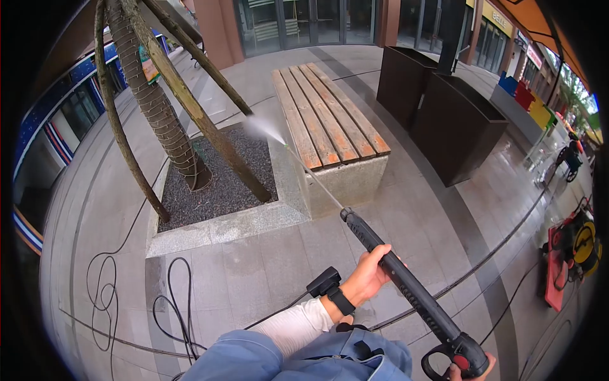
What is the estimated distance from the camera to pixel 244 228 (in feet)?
4.634

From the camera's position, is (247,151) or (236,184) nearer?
(236,184)

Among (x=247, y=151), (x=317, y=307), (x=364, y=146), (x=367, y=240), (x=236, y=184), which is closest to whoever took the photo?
(x=317, y=307)

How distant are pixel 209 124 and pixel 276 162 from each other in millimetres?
814

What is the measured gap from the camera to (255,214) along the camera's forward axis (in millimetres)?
1452

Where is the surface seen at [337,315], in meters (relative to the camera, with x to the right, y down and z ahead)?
(0.047, 0.217, 0.301)

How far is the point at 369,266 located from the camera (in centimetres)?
33.0

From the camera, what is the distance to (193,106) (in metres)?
0.870

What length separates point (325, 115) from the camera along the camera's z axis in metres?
1.231

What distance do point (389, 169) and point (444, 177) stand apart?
62.8 centimetres

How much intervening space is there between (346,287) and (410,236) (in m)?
1.241

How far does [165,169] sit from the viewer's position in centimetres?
184.3

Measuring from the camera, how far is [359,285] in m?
0.320

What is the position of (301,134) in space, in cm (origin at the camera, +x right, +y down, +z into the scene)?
(-6.0, -35.4, 112.8)

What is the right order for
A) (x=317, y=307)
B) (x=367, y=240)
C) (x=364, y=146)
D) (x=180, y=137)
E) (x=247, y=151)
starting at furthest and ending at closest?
(x=247, y=151) → (x=180, y=137) → (x=364, y=146) → (x=367, y=240) → (x=317, y=307)

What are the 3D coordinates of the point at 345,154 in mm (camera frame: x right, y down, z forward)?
(181, -212, 1013)

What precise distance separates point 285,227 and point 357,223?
105.0cm

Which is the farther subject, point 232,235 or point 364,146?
point 232,235

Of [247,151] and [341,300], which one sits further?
[247,151]

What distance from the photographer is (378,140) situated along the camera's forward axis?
1067 millimetres

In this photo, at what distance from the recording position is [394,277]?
1.047 ft

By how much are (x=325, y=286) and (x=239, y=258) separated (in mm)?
1164

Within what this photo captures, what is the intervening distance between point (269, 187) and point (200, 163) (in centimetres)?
68.7
